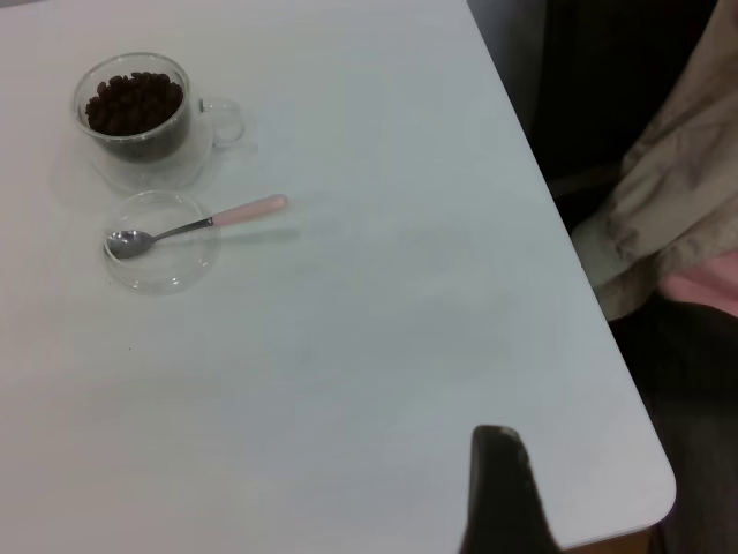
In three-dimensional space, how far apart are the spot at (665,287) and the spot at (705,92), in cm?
20.7 cm
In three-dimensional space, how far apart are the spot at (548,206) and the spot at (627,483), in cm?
22.1 cm
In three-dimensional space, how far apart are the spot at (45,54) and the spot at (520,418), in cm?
54.4 cm
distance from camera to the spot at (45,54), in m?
0.668 m
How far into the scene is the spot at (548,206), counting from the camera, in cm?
56.4 cm
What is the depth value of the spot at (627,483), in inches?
17.9 in
